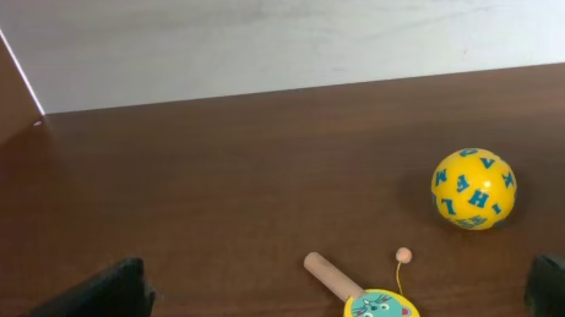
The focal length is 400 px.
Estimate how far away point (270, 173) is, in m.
0.451
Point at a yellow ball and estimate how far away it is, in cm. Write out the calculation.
Pixel: (472, 185)
Opposite edges: (432, 189), (516, 189)
Apparent size = 516 - 432 = 84 px
True size ~ 6.7 cm
Distance = focal length * true size / apparent size = 400 * 6.7 / 84 = 31.9 cm
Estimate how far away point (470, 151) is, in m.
0.335
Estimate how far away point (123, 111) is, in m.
0.654
